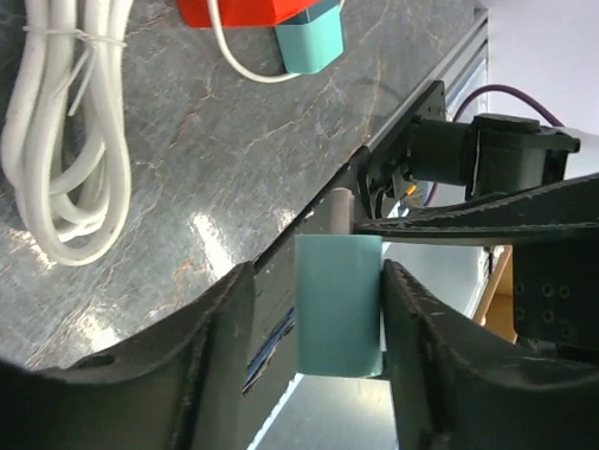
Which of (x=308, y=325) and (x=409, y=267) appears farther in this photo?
(x=409, y=267)

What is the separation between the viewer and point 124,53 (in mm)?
205

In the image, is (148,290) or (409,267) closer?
(148,290)

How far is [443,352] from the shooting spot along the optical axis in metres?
0.075

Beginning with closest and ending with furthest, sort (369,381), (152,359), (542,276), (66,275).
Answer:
(152,359) < (542,276) < (66,275) < (369,381)

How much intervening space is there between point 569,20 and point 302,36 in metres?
0.505

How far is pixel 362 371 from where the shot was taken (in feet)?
0.473

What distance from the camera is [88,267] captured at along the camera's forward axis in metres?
0.214

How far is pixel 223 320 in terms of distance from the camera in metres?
0.097

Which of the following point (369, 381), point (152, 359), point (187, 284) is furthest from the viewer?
point (369, 381)

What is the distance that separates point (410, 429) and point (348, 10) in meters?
0.332

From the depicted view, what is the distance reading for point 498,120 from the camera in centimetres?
39.3

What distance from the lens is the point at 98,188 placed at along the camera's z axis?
0.192 meters

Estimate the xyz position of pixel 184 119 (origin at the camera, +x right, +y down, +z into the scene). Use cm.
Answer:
(-5.9, -5.5, 24.0)

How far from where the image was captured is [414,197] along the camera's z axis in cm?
51.7

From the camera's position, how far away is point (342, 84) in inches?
14.17

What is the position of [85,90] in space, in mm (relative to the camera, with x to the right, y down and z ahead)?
(-77, -49, 169)

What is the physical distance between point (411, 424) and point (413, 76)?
448 millimetres

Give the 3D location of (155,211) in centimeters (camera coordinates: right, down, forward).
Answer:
(-7.3, -0.7, 23.9)

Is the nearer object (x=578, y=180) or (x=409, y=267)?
(x=578, y=180)

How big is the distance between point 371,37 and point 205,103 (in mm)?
196

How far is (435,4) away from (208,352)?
50.1 cm

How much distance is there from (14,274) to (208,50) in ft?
0.461
